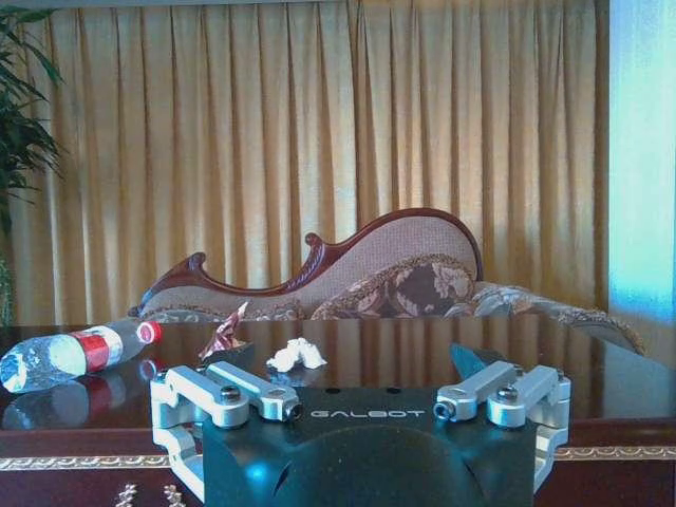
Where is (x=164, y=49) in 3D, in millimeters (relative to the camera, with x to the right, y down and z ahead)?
(-1016, -1247, 2459)

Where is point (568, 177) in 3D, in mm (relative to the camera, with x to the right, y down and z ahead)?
(1452, -486, 2533)

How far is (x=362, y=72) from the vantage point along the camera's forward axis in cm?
248.8

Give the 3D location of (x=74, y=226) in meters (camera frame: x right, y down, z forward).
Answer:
(-1.592, -0.185, 2.519)

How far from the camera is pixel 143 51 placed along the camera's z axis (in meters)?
2.459

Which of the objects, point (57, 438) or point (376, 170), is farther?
point (376, 170)

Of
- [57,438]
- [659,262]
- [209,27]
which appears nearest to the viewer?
[57,438]

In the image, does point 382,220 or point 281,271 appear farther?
point 281,271

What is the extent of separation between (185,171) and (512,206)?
2.021 meters

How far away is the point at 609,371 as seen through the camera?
502 mm

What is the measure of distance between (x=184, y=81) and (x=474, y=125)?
1776 millimetres

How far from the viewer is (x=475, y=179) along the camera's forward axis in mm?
2518

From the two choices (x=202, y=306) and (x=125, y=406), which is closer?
(x=125, y=406)

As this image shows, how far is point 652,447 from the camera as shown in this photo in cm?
37.7

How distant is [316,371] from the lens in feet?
1.729

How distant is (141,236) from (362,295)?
61.13 inches

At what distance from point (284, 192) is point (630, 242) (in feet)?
5.989

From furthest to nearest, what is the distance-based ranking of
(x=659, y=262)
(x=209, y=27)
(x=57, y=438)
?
(x=209, y=27) → (x=659, y=262) → (x=57, y=438)

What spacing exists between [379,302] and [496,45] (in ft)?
6.035

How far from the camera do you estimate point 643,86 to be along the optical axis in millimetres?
1846

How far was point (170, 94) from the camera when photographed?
2.477 meters

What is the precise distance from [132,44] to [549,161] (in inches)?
103.38

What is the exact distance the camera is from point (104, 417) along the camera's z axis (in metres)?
0.416
